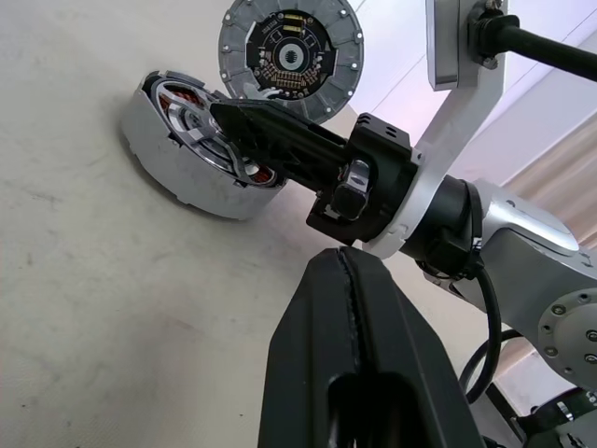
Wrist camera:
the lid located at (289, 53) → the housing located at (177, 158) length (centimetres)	10
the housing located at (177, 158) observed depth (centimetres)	16
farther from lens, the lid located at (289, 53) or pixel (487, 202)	lid located at (289, 53)
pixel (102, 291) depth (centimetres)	12
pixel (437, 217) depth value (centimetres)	17
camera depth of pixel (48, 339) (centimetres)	10
